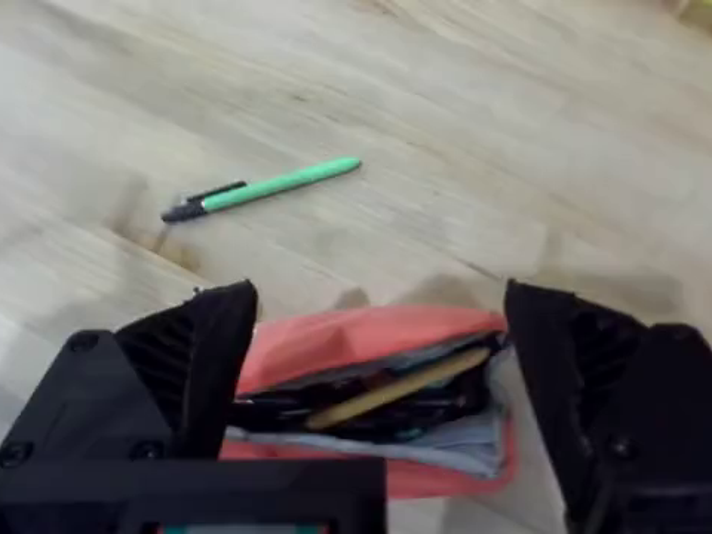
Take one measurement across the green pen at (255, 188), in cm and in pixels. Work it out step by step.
Actual size ≈ 14.3 cm
Endpoints: (162, 216), (355, 159)
Size in the image = sqrt((355 - 162)^2 + (216 - 159)^2) = 201 px
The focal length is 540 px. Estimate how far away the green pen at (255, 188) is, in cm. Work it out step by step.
Distance from the camera = focal length * actual size / size in the image = 540 * 14.3 / 201 = 38.4 cm
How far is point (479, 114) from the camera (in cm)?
37.6
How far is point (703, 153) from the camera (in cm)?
35.7
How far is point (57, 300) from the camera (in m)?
0.39
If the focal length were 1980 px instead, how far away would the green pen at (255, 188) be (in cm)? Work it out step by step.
Distance from the camera = focal length * actual size / size in the image = 1980 * 14.3 / 201 = 140.9 cm
